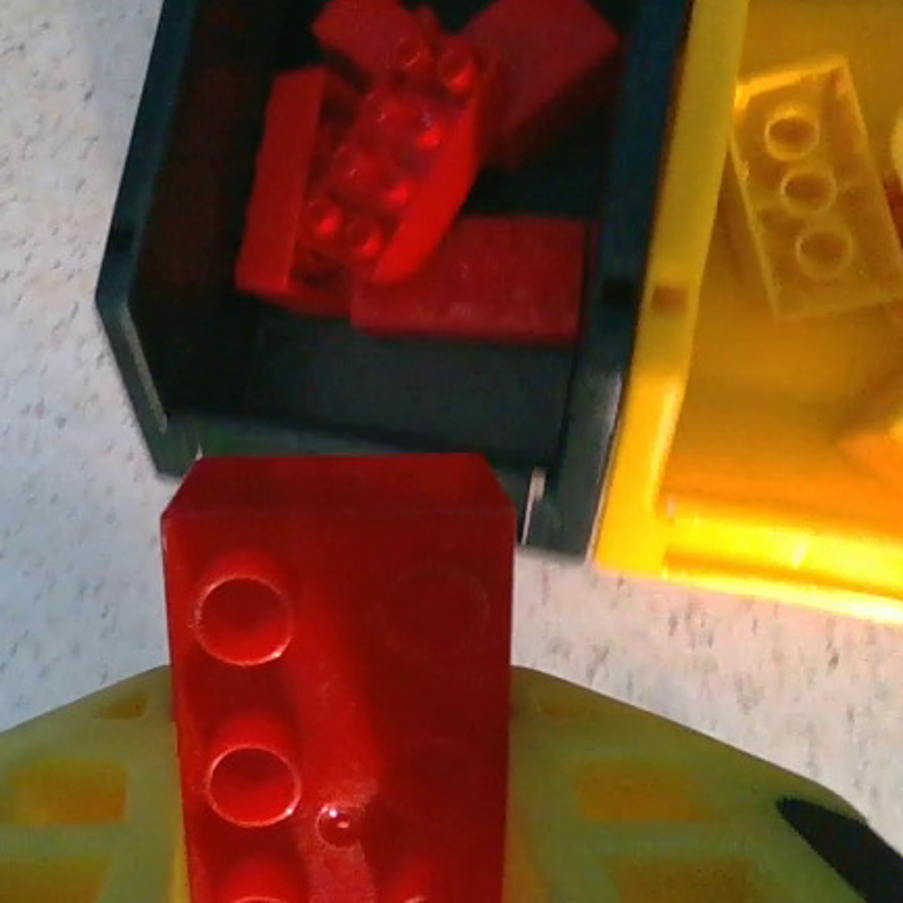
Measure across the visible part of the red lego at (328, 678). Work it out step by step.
Real size ≈ 2.6 cm
Edge pixels: (174, 678), (507, 678)
Size in pixels = 507 - 174 = 333 px
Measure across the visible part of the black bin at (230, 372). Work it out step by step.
Real size ≈ 11.9 cm
Edge pixels: (136, 127), (649, 231)
Size in pixels = √((649 - 136)² + (231 - 127)²) = 523 px
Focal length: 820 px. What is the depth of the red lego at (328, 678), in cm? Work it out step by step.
Distance from the camera = focal length · real size / size in pixels = 820 · 2.6 / 333 = 6.4 cm
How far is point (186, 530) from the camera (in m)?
0.063
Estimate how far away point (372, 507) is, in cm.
6.4
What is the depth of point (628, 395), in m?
0.162
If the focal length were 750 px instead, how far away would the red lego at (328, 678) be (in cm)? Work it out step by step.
Distance from the camera = focal length · real size / size in pixels = 750 · 2.6 / 333 = 5.9 cm
